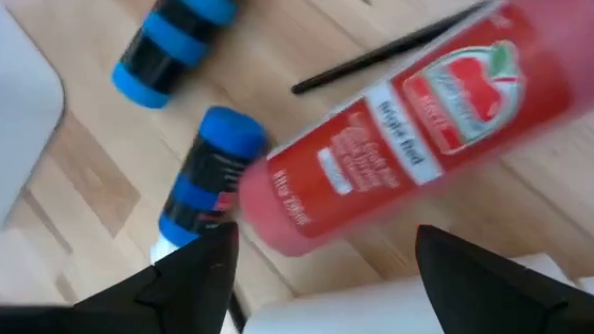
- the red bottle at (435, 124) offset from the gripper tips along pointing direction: 1.9 cm.
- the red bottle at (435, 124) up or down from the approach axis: Up.
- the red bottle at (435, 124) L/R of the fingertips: Right.
